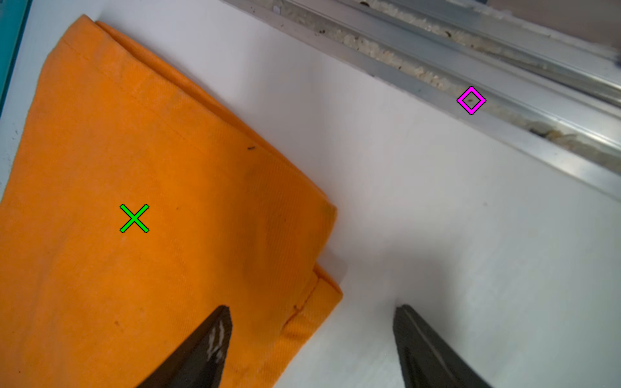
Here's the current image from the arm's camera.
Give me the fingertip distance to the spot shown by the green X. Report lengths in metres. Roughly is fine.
The spot shown by the green X lies roughly 0.13 meters from the fingertips.
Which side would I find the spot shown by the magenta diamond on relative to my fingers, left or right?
To reach the spot shown by the magenta diamond, the hand has to go right.
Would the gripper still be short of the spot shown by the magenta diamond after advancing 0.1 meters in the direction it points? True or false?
False
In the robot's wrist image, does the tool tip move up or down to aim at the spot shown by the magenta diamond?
For the fingers to point right at the spot shown by the magenta diamond, the wrist-cam view says move up.
